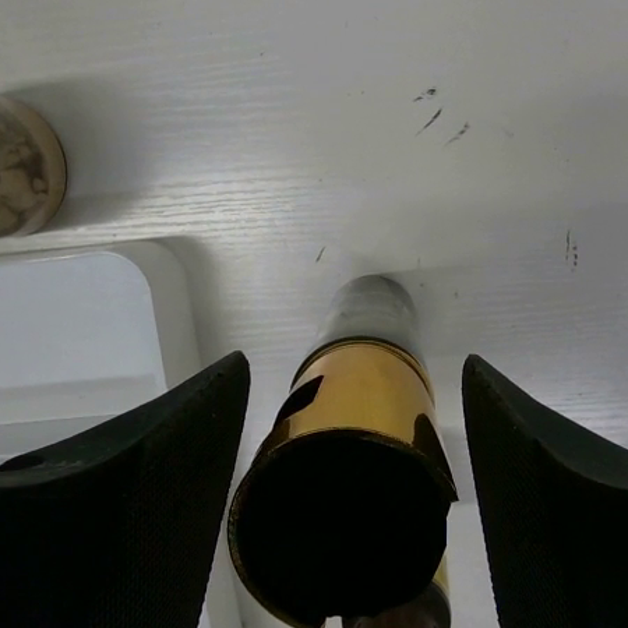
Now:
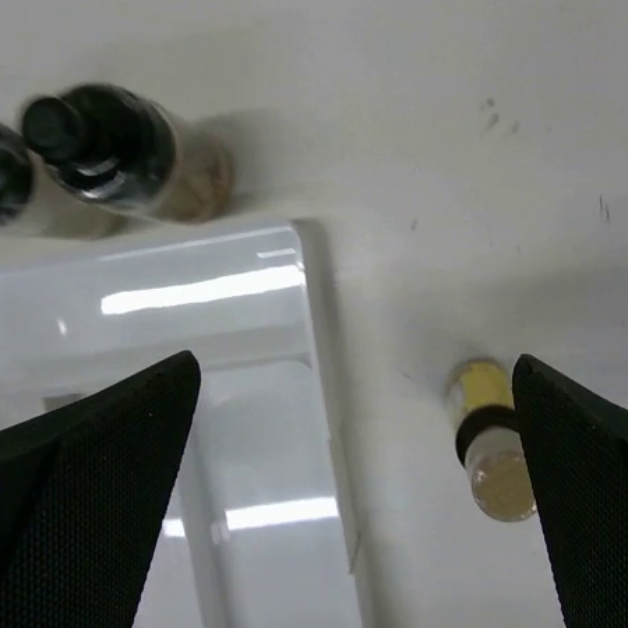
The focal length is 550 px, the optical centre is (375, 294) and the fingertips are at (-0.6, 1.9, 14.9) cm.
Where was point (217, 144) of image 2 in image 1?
[34, 127]
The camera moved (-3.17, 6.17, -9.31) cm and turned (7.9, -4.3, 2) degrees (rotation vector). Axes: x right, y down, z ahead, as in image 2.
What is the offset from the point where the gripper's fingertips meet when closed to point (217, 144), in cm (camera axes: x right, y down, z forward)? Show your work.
Same point in image 1: (34, 127)
Lens distortion: small
Without the rotation = (34, 127) rotated by (-7.9, 4.3, -2) degrees = (94, 222)
Shift in x = 94 - 217 = -123 px
Pixels from centre = 94 - 375 = -281 px
Depth = (focal length * move right - pixels from centre * move ahead) / shift = (550 * (-3.17) - (-281) * (-9.31)) / (-123) = (-1743.5 - 2616.11) / (-123) = -4359.61 / (-123) = 35.4 cm
Right of the camera = (x - centre x) * depth / focal length = (217 - 375) * 35.4 / 550 = -10.2 cm
Down from the camera = (y - centre y) * depth / focal length = (144 - 294) * 35.4 / 550 = -9.7 cm
From the fingertips = (right, down, depth) - fingertips = (-10.2, -9.7, 35.4) - (-0.6, 1.9, 14.9) = (-9.6, -11.6, 20.5) cm
Between the fingers? no
